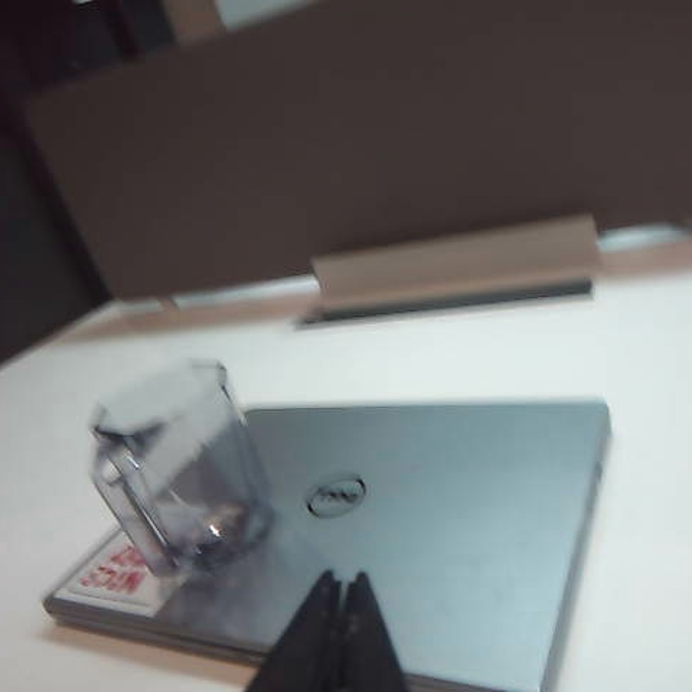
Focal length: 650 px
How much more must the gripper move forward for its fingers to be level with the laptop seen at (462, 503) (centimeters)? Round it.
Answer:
23
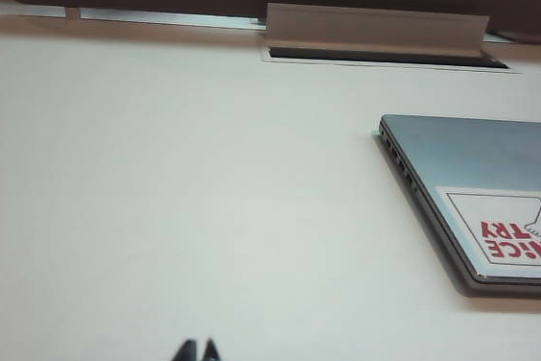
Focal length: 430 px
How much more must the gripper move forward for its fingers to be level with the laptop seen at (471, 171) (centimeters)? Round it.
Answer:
27
